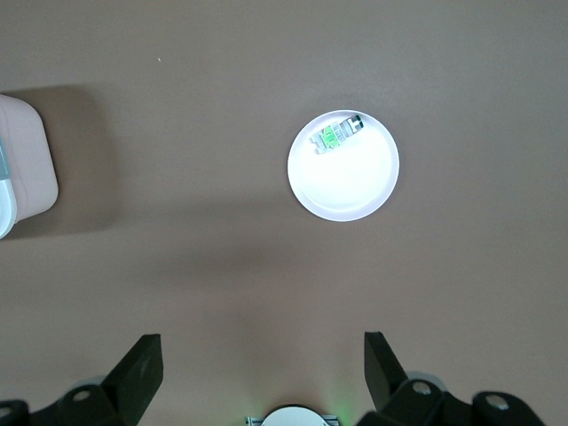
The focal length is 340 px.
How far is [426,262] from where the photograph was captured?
619 mm

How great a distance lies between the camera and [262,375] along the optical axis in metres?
0.684

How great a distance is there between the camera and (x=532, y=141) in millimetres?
567

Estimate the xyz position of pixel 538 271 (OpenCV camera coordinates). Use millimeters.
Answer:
(455, 102, 613)

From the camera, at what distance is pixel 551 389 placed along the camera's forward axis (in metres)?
0.662

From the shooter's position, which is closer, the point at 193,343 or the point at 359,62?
the point at 359,62

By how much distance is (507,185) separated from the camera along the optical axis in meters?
0.584

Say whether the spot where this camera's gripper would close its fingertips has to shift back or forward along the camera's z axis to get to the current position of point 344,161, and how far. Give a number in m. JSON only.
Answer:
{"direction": "forward", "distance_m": 0.422}

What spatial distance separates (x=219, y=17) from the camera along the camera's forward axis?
1.797 feet

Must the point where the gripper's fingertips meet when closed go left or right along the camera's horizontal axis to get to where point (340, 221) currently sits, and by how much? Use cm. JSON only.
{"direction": "right", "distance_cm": 10.5}

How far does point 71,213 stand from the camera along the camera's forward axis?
0.630 meters

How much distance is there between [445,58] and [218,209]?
0.453 m

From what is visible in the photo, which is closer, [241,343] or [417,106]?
[417,106]

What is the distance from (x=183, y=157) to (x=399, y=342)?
0.529 m

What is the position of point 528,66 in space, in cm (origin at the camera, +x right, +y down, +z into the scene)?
(38.7, -23.7, 54.3)

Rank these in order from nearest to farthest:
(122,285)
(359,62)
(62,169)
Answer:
1. (359,62)
2. (62,169)
3. (122,285)

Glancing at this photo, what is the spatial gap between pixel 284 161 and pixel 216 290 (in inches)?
10.77

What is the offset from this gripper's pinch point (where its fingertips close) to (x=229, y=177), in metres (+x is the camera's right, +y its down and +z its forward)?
(-0.088, -0.125, 0.439)

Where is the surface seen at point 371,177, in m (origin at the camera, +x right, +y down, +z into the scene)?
(0.146, -0.064, 0.588)

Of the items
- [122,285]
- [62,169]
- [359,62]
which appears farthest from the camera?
[122,285]

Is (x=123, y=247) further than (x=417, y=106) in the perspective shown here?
Yes

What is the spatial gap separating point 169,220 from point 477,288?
57.8cm

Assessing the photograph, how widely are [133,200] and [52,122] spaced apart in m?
0.191

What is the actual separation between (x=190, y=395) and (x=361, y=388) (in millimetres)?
349

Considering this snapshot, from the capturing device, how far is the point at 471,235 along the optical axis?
605 millimetres

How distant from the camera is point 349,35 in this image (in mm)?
545

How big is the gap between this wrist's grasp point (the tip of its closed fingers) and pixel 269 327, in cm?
52.1
